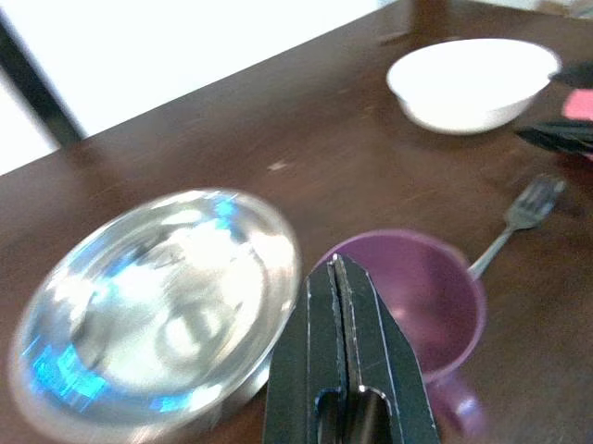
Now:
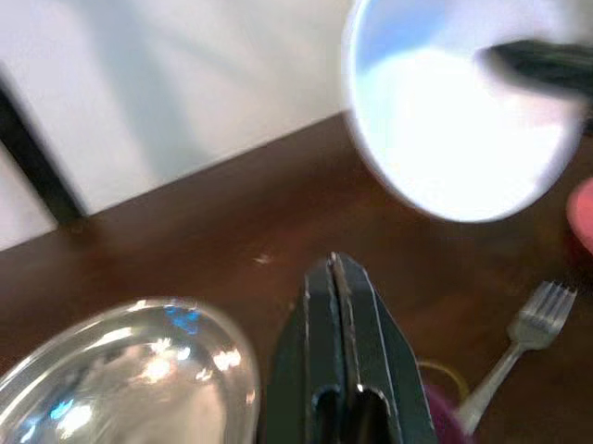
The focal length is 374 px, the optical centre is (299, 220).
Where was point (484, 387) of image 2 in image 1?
[481, 258]
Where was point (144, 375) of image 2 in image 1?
[190, 259]
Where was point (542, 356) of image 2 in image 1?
[529, 233]
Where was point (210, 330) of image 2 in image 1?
[248, 218]
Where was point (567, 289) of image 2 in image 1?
[553, 181]
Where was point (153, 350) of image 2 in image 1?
[195, 238]
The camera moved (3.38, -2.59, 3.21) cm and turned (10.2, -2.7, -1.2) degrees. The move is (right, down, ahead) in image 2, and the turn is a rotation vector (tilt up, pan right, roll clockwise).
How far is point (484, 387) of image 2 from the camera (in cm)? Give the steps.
Match in image 1: (481, 258)
Lens distortion: small
With the camera's turn undone = (481, 258) rotated by (-10.2, 2.7, 1.2) degrees = (509, 333)
Parallax in y = 333 − 387 = -54 px
Pixels from centre = 333 − 220 = 113 px
Depth = (focal length × move down − pixels from centre × move ahead) ÷ parallax = (374 × (-2.59) − 113 × 3.21) ÷ (-54) = (-968.66 − 362.73) ÷ (-54) = -1331.39 ÷ (-54) = 24.7 cm
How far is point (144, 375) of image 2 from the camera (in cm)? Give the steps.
Match in image 1: (190, 259)
Lens distortion: small
With the camera's turn undone = (190, 259) rotated by (-10.2, 2.7, 1.2) degrees = (204, 325)
Parallax in x = 204 − 144 = 60 px
Pixels from centre = 204 − 299 = -95 px
Depth = (focal length × move right − pixels from centre × move ahead) ÷ parallax = (374 × 3.38 − (-95) × 3.21) ÷ 60 = (1264.12 − (-304.95)) ÷ 60 = 1569.07 ÷ 60 = 26.2 cm
